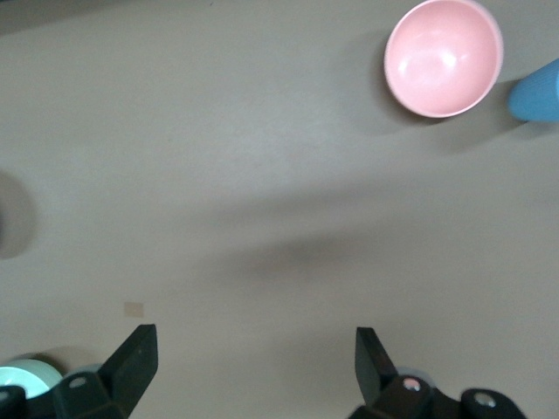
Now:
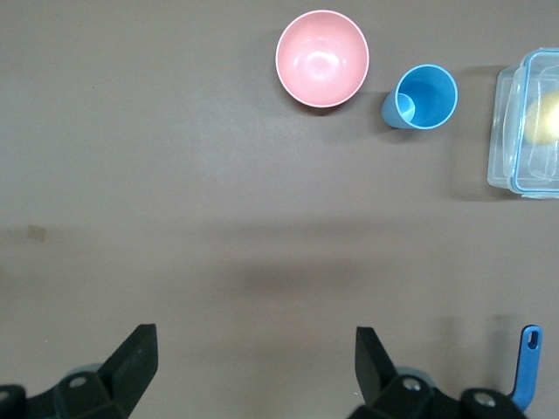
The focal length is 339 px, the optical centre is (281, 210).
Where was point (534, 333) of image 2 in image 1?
out of view
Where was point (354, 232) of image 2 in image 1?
[491, 250]
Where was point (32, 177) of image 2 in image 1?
[120, 250]
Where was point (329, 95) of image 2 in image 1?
[447, 100]
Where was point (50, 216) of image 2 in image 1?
[145, 289]
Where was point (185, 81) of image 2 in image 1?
[272, 113]
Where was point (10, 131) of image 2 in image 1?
[88, 204]
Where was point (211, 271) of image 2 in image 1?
[333, 321]
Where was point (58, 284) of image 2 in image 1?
[165, 359]
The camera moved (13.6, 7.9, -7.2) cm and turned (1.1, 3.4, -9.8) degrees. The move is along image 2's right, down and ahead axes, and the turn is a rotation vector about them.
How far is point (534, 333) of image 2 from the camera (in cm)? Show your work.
Match in image 1: out of view, so can't triangulate
Depth by eye ≈ 50.6 cm
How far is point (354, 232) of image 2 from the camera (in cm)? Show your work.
Match in image 1: (491, 250)
Lens distortion: small
Corrected for the turn = (491, 250) rotated by (-1.1, -3.4, 9.8) degrees = (455, 288)
Disparity in x = 455 − 354 = 101 px
Pixels from centre = 455 − 281 = 174 px
Depth = (focal length × move right − pixels from centre × move ahead) ÷ disparity = (339 × 13.6 − 174 × (-7.2)) ÷ 101 = (4610.4 − (-1252.8)) ÷ 101 = 5863.2 ÷ 101 = 58.1 cm
